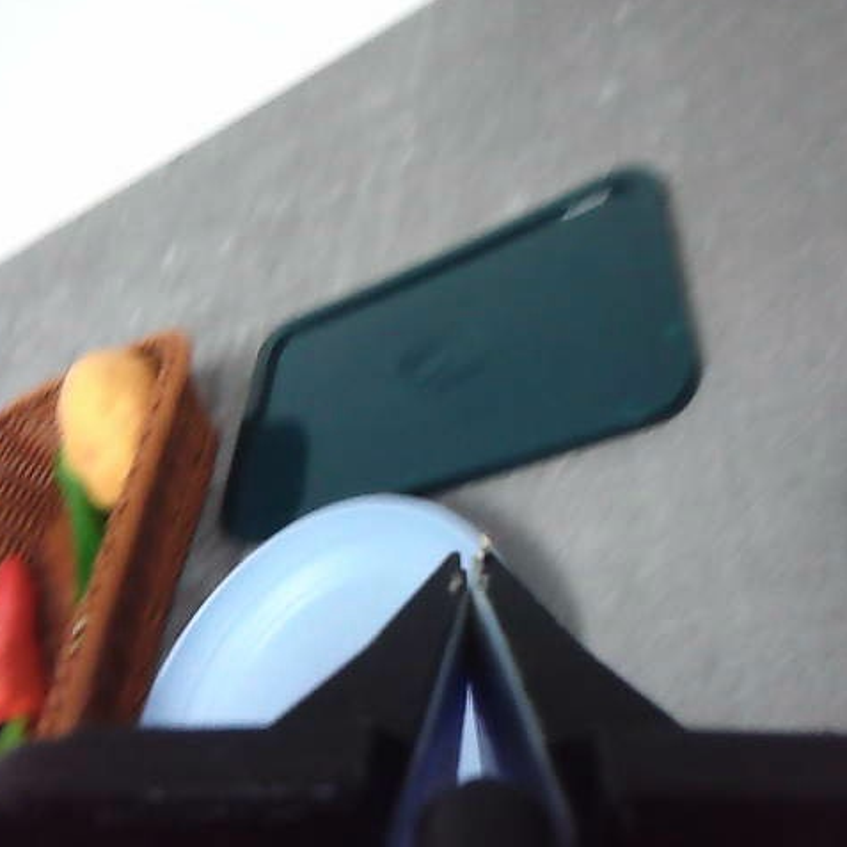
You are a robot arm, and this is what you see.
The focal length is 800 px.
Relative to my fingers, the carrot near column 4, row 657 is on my left.
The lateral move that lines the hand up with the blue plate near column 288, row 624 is 8.5 cm to the left.
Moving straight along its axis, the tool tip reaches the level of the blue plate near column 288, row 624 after 21.0 cm.
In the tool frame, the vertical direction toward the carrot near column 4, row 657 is down.
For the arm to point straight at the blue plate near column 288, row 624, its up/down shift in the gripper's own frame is 15.2 cm down.
